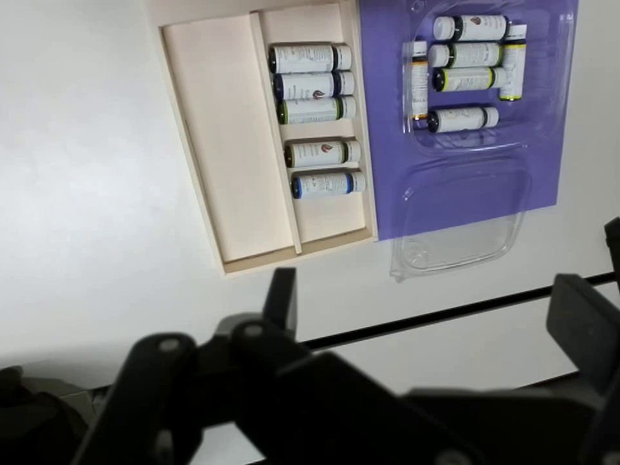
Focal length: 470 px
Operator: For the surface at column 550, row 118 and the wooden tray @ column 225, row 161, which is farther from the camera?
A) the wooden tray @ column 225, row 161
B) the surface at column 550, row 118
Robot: B) the surface at column 550, row 118
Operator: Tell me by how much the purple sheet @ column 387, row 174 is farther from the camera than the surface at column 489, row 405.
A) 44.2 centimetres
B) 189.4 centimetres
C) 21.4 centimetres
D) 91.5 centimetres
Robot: A) 44.2 centimetres
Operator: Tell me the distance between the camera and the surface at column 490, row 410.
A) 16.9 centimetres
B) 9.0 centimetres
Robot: B) 9.0 centimetres
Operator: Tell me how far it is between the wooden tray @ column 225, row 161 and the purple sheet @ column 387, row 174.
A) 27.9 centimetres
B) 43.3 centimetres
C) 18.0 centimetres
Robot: C) 18.0 centimetres
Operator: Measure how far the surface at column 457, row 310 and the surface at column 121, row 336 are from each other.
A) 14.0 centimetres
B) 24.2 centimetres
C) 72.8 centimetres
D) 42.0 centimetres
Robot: D) 42.0 centimetres
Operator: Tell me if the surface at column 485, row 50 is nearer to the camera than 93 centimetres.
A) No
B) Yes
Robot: B) Yes
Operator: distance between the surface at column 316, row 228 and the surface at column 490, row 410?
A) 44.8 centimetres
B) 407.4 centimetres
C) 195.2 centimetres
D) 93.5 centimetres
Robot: A) 44.8 centimetres
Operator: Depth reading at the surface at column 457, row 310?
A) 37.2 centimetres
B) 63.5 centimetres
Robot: B) 63.5 centimetres
